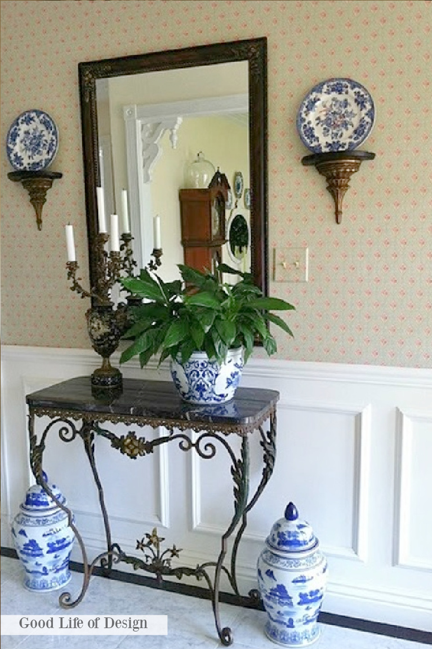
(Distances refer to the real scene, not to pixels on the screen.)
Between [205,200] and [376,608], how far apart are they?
1.52 meters

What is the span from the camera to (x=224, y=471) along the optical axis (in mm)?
2262

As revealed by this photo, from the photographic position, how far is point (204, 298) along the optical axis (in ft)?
5.69

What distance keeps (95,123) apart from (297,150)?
0.79 m

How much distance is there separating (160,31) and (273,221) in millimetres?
792

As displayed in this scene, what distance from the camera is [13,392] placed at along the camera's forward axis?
2.62m

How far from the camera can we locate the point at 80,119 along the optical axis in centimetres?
230

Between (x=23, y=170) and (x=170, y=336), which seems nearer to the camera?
(x=170, y=336)

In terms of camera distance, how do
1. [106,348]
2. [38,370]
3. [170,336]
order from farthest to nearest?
1. [38,370]
2. [106,348]
3. [170,336]

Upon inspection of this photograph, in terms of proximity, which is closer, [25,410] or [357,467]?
[357,467]

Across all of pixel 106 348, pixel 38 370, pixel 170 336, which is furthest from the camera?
pixel 38 370

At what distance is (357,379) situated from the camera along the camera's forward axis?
2.01 metres

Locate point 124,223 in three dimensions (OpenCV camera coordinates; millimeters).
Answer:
(-341, -379, 2256)

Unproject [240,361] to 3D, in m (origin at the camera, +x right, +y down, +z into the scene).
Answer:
(0.08, 0.12, 1.91)

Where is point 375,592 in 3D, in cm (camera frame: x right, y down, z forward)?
(55, 92, 207)

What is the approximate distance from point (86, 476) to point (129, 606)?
1.80ft

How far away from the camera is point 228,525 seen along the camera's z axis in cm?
228

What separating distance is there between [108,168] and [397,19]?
111 cm

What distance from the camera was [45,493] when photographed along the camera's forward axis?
2.32 m

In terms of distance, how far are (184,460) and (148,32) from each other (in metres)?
1.58

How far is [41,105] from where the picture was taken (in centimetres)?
237

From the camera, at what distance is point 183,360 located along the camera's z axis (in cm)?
180

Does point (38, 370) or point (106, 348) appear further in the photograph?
point (38, 370)
